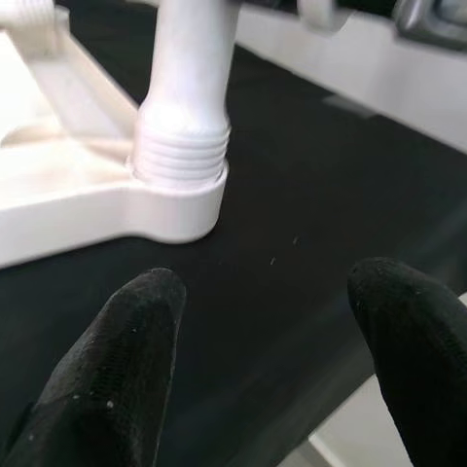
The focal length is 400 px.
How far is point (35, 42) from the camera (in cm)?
36.5
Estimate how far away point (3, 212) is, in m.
0.190
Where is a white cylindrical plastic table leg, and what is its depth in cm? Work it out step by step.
Location: (183, 125)
Opposite edges: (150, 86), (224, 98)
Size in the image = √((224 − 150)² + (98 − 86)²) = 75 px
Actual size ≈ 3.9 cm
Distance = focal length × actual size ÷ size in the image = 400 × 3.9 ÷ 75 = 20.8 cm
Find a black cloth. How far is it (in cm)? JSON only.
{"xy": [466, 404], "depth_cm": 6.1}
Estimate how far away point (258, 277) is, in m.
0.225
